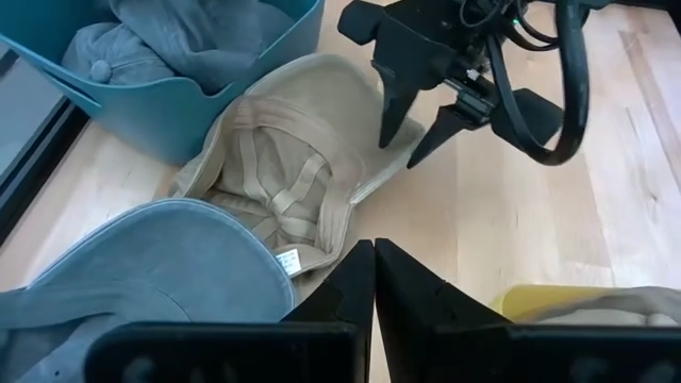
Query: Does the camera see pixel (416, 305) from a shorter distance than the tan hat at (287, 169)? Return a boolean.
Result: true
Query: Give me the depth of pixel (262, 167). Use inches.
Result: Approximately 12.2 inches.
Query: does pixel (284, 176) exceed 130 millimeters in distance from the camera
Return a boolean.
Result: true
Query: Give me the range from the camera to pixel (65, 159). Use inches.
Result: The camera is 12.7 inches from pixel (65, 159).
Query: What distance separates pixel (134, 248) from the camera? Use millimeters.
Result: Maybe 244 millimeters.
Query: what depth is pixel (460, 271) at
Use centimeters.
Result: Maybe 29.6 centimeters.
